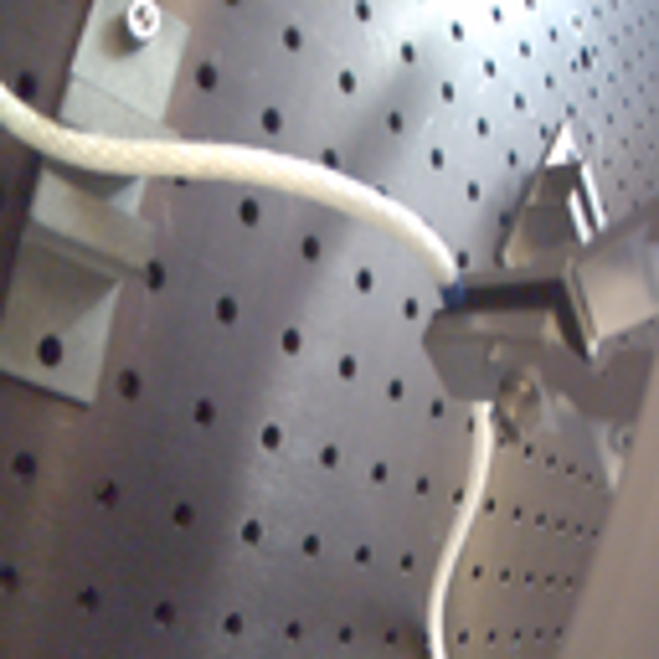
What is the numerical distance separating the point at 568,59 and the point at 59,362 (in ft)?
0.963

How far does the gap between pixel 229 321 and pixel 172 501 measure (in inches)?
1.80

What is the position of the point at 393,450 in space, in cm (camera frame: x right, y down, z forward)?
(2.3, 3.4, 20.8)

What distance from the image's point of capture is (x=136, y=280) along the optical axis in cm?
14.7

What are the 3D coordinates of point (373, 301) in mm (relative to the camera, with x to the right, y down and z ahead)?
(14, -9, 199)

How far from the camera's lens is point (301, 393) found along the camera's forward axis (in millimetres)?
182

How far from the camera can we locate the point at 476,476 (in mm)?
188

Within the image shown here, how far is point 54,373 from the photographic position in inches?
5.11

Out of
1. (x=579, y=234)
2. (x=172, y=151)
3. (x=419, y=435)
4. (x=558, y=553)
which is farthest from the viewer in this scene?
(x=558, y=553)

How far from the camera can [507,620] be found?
0.261m

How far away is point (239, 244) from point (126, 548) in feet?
0.255

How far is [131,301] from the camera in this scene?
0.146 m

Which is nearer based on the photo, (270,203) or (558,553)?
(270,203)

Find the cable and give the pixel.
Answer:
[259, 177]

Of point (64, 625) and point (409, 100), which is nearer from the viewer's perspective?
point (64, 625)

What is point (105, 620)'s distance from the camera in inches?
5.59

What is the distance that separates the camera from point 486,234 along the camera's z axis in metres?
0.238

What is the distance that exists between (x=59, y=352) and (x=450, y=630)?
19.1 cm
